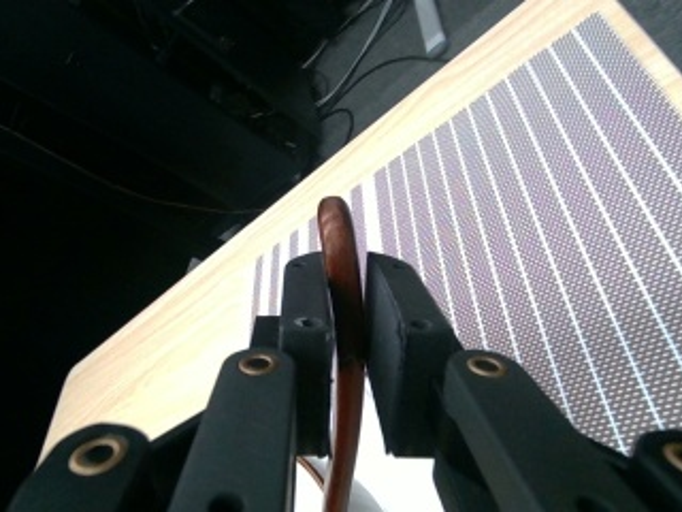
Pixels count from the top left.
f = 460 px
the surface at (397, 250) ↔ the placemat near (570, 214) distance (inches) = 4
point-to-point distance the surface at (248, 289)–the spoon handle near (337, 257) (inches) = 12
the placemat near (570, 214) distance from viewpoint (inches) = 8
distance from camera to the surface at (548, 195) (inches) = 9
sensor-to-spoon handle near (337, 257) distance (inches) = 4
